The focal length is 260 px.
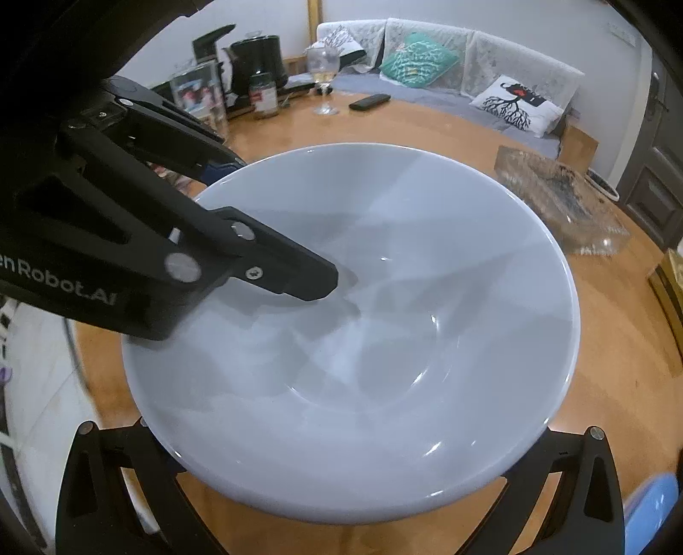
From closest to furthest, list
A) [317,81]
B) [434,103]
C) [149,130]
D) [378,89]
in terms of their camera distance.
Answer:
[149,130] < [317,81] < [434,103] < [378,89]

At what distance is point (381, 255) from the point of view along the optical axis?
109 millimetres

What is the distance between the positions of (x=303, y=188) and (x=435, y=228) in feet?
0.183

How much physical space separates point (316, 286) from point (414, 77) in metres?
1.571

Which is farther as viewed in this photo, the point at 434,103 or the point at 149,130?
the point at 434,103

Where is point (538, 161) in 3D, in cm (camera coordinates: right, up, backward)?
(25.6, 16.6, -23.6)

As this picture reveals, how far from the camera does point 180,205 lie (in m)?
0.051

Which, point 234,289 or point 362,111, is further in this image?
point 362,111

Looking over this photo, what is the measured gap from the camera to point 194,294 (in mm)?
47

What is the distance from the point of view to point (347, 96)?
0.506m

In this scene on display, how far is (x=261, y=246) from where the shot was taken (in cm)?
7.3

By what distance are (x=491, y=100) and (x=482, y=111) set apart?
99 mm

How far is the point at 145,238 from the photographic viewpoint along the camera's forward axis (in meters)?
0.040

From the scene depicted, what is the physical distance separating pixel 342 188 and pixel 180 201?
6.9cm

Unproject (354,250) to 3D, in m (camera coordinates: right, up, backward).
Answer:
(0.006, 0.017, -0.112)

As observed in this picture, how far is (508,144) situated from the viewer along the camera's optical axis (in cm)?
35.7

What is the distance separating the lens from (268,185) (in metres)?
0.097
